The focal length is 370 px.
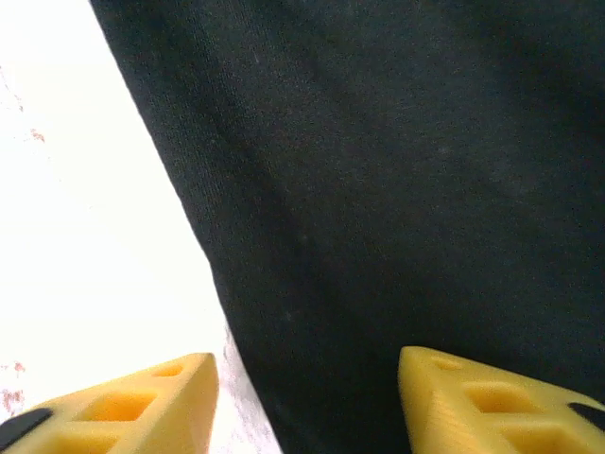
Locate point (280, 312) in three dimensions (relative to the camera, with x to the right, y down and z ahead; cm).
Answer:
(-0.6, 2.3, 10.1)

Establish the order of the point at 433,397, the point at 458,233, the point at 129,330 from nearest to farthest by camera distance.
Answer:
the point at 433,397 < the point at 458,233 < the point at 129,330

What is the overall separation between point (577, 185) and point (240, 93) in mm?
86

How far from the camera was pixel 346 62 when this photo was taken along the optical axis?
0.300 feet

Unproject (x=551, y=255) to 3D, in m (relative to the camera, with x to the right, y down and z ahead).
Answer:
(0.060, 0.007, 0.088)

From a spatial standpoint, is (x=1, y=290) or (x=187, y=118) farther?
(x=1, y=290)

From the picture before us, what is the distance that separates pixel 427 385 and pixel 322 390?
0.035 meters

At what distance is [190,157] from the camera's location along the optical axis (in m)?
0.104

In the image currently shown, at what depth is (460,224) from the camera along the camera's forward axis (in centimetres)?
9.1

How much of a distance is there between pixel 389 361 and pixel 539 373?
0.035 m

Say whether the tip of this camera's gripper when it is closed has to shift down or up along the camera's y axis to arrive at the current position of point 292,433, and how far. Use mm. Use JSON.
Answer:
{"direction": "down", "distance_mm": 23}

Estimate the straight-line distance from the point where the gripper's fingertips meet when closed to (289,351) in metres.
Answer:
0.010

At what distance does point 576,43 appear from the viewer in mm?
82

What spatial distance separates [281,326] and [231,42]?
0.255 ft

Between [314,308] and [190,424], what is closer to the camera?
[190,424]

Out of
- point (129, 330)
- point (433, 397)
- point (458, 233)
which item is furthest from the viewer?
point (129, 330)

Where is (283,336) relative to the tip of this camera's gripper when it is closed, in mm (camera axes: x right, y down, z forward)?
(-7, -5, 8)

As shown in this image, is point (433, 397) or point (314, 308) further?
point (314, 308)

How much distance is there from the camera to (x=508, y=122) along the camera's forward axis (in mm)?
88

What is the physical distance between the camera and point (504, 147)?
89mm

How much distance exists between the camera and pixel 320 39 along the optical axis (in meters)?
0.093

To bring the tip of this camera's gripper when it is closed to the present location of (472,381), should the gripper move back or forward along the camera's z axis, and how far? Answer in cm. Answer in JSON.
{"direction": "back", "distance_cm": 2.2}

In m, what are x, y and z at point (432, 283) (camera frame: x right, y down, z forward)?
(0.032, 0.014, 0.093)

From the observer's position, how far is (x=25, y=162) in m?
0.119

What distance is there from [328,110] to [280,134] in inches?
0.54

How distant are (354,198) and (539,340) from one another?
2.21 inches

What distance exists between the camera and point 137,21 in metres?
0.106
